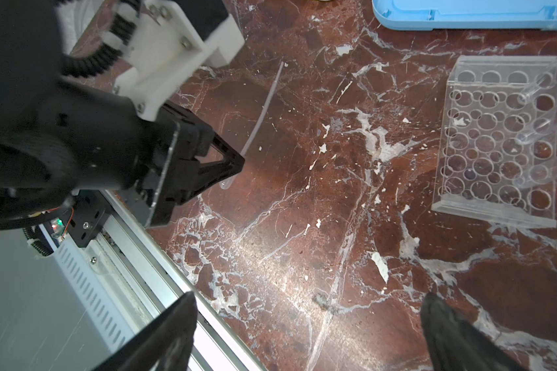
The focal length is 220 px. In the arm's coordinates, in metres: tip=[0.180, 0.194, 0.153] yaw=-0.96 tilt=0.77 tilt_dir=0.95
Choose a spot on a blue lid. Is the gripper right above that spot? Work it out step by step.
Blue lid: at (416, 3)
Spot straight below the gripper: (346, 262)
Offset right in the picture: about 0.096 m
Offset up in the picture: about 0.272 m
Picture right, in the arm's axes = (cos(yaw), sin(yaw)) = (cos(-0.96), sin(-0.96)) = (0.574, -0.819)
Picture up, in the arm's axes = (-sin(yaw), cos(yaw)) = (0.819, 0.574)
Move = offset right * picture right + offset up * picture up = 0.096 * (0.574, -0.819) + 0.272 * (0.819, 0.574) = (0.278, 0.078) m
New position = tip + move = (0.180, 0.194) + (0.278, 0.078) = (0.458, 0.272) m
Length of the move = sqrt(0.278^2 + 0.078^2) = 0.289 m
Lined up (within 0.02 m)? 0.289 >= 0.02, so no
